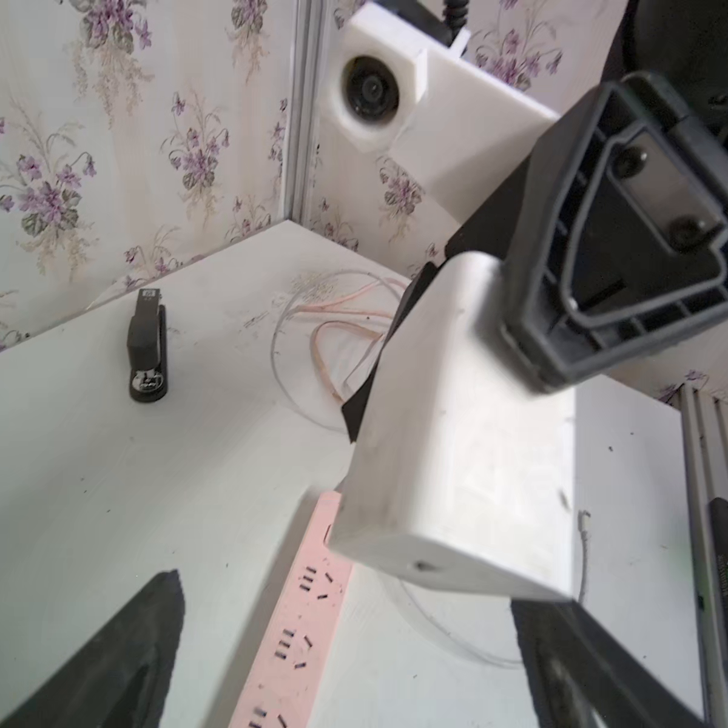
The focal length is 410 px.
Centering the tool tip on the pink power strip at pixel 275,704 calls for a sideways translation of 0.047 m to the left.
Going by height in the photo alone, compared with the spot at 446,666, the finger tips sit higher.
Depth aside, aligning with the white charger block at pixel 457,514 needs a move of 0.017 m to the right and 0.039 m up.
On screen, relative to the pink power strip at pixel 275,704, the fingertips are higher.
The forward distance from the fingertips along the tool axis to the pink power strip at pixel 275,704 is 0.072 m.
